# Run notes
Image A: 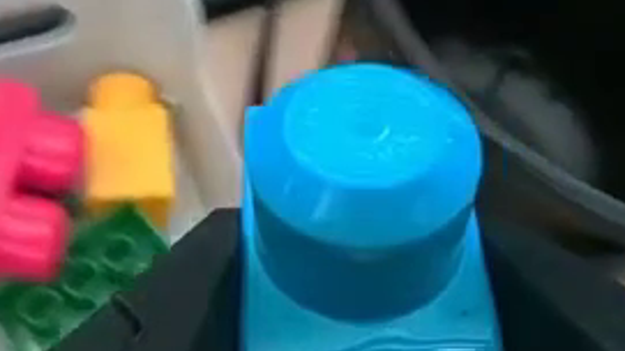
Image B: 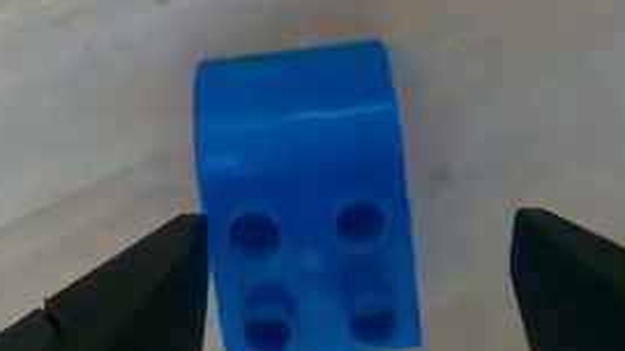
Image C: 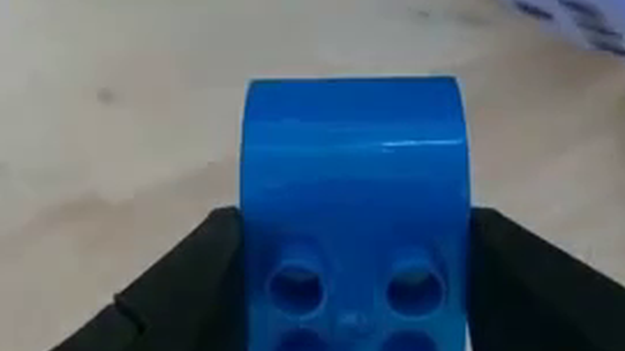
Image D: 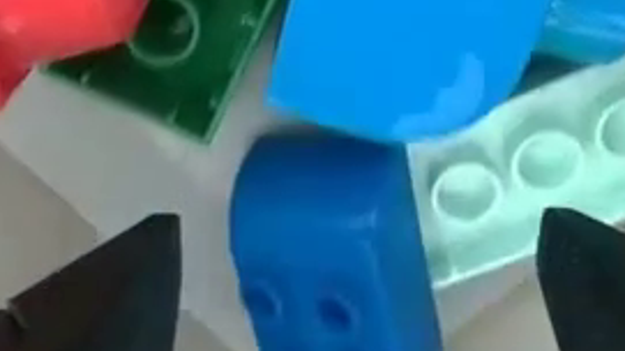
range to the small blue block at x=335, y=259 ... 5 inches.
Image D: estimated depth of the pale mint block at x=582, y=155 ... 5 inches.
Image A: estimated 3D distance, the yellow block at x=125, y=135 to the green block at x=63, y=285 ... 2 inches.
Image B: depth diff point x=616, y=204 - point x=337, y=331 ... 1 inch.
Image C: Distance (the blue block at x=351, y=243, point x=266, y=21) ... 7 inches.
